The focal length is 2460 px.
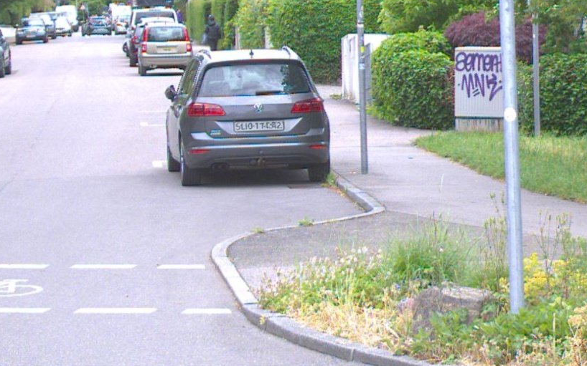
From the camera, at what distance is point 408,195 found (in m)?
25.8

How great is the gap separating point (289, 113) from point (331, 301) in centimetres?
1344

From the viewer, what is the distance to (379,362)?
13.0 meters

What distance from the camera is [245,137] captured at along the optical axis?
28189mm

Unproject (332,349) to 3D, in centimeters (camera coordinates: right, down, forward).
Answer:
(22, 92, 1365)

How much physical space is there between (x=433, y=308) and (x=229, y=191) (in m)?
14.9

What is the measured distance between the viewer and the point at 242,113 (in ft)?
92.5

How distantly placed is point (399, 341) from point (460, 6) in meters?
33.5

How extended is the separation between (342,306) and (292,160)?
1348 centimetres

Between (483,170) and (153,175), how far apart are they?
435 centimetres

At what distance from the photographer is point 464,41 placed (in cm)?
4327

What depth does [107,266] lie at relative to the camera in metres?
19.5

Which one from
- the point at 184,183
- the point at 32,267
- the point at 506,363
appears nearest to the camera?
the point at 506,363

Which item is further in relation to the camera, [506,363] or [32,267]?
[32,267]

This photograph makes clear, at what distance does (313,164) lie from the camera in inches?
1119

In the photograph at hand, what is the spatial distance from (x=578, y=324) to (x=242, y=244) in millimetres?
9197

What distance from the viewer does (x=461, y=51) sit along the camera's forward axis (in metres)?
43.2

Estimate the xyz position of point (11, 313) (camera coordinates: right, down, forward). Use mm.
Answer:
(-1854, 854, 16285)

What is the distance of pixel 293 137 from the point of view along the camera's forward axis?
92.7ft

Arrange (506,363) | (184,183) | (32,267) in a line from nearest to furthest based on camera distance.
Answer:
1. (506,363)
2. (32,267)
3. (184,183)

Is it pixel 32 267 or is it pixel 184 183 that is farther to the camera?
pixel 184 183

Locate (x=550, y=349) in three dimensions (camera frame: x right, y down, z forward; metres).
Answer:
(1.29, 0.83, 12.31)
